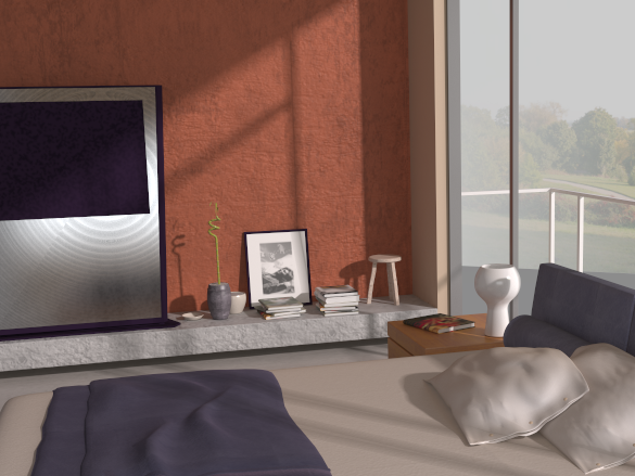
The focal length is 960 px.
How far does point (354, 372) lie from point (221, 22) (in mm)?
3500

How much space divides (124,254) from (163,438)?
334 centimetres

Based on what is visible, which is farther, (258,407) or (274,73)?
(274,73)

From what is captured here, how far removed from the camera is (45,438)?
3.33 metres

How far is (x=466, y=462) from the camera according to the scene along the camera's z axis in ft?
9.71

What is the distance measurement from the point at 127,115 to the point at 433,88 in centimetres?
204

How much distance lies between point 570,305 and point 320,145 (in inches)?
131

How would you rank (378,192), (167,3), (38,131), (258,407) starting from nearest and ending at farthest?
(258,407) → (38,131) → (167,3) → (378,192)

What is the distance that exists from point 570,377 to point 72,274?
155 inches

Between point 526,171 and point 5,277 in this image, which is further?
point 526,171

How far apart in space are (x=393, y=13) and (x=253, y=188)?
162 centimetres

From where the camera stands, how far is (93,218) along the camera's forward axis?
631 cm

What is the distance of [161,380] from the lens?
3951mm

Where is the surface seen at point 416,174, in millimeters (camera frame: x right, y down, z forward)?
(727, -469, 7052)

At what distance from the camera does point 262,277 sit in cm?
697

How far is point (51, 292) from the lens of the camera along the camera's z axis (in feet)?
20.6

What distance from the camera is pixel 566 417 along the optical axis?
10.2 feet

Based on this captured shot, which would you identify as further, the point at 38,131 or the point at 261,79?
the point at 261,79

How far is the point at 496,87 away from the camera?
77.2 ft

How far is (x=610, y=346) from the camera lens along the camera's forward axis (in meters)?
3.44

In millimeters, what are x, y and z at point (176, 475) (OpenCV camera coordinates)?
(-417, 705, 2867)

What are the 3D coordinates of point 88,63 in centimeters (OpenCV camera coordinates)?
(-152, -116, 662)

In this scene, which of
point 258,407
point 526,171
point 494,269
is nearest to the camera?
point 258,407
